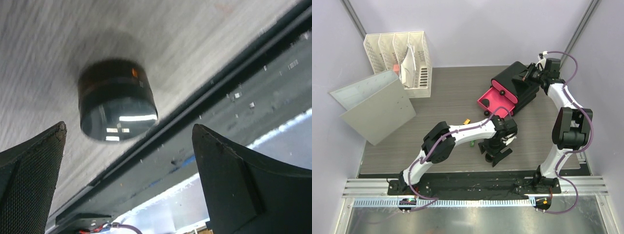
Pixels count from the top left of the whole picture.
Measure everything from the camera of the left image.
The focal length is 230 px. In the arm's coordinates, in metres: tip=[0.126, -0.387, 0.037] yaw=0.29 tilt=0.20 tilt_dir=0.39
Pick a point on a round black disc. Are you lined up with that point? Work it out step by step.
Round black disc: at (117, 101)
Where the gripper would land: (131, 124)
Gap right in the image ≈ -0.008 m
Gap up in the image ≈ 0.036 m
Image right, in the arm's axes = (cos(yaw), sin(yaw)) = (cos(0.29), sin(0.29)) = (0.958, 0.286)
Image up, in the arm's axes = (-sin(yaw), cos(yaw)) = (-0.286, 0.958)
Move = gap right × image right + gap up × image up = -0.008 × (0.958, 0.286) + 0.036 × (-0.286, 0.958) = (-0.018, 0.032) m
Target = tip + move = (0.126, -0.387) + (-0.018, 0.032) = (0.108, -0.355) m
Length of the move = √((-0.018)² + 0.032²) = 0.037 m
Lined up (within 0.02 m)? 0.037 ≥ 0.02, so no
